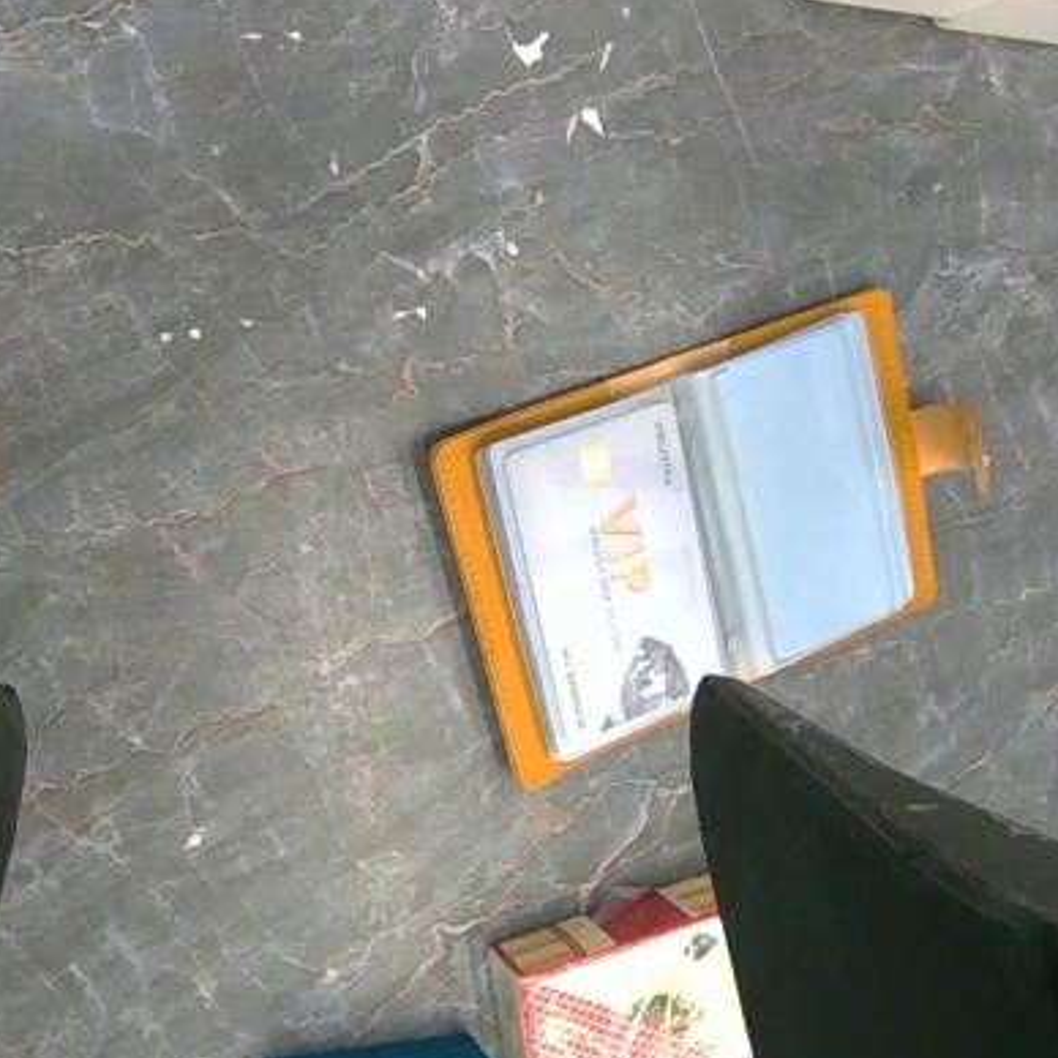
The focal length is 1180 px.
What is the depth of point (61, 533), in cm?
29.0
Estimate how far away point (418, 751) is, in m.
0.331
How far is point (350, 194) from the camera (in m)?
0.301
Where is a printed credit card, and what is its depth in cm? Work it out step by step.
Location: (625, 647)
Opposite edges: (581, 421), (639, 723)
Size in the image = sqrt((639 - 581)^2 + (723 - 421)^2) = 308 px
Physical size: about 8.9 cm
Distance = focal length * physical size / size in the image = 1180 * 8.9 / 308 = 34.1 cm
